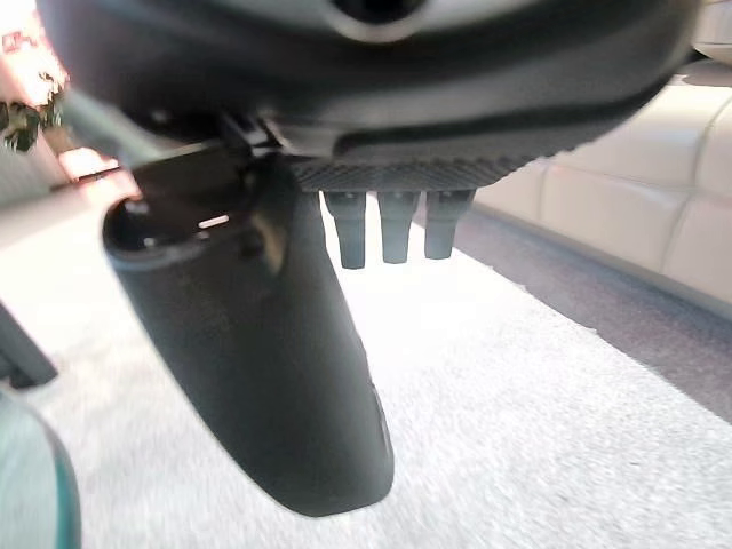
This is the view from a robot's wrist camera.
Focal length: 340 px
true distance pixel <289, 502> to pixel <299, 352> - 1.7 in
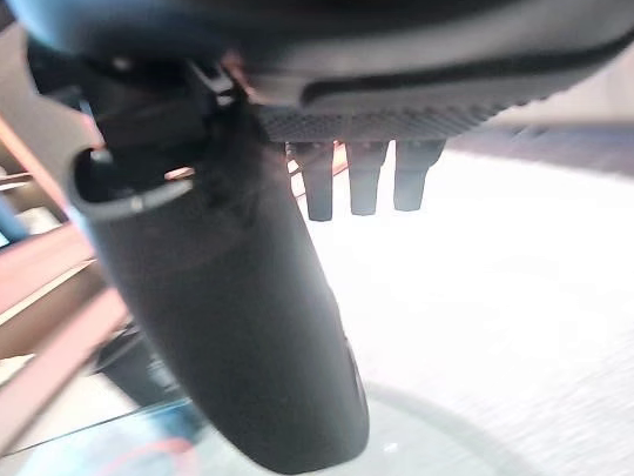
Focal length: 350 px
true distance pixel <227, 255> to pixel <220, 308> - 0.4 in
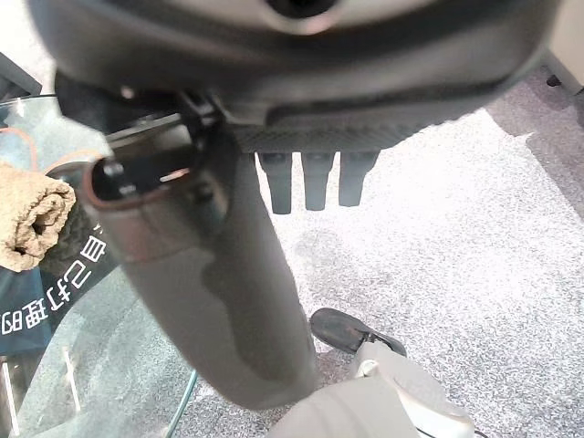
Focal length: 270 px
true distance pixel <497, 212> to pixel <560, 395> - 13.4 in
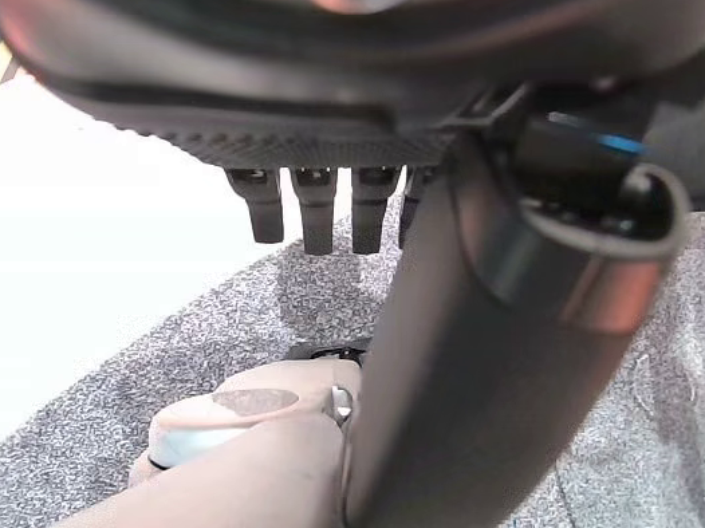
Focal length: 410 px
true distance pixel <526, 496> to pixel <236, 217> - 19.2 in
